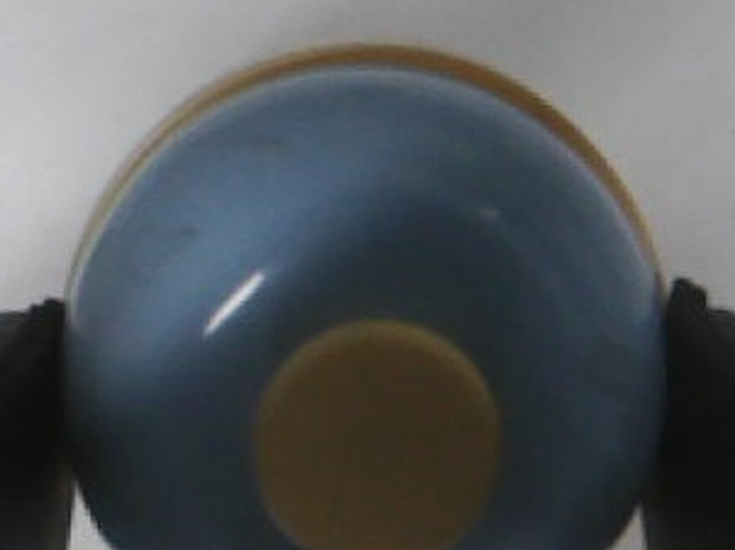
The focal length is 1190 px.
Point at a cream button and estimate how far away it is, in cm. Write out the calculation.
Location: (377, 446)
Opposite edges: (257, 447), (499, 447)
Apparent size = 499 - 257 = 242 px
Real size ~ 1.9 cm
Depth = focal length * real size / apparent size = 1190 * 1.9 / 242 = 9.3 cm
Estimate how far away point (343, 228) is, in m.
0.094
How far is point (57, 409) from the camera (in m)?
0.110
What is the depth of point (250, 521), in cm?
9.7
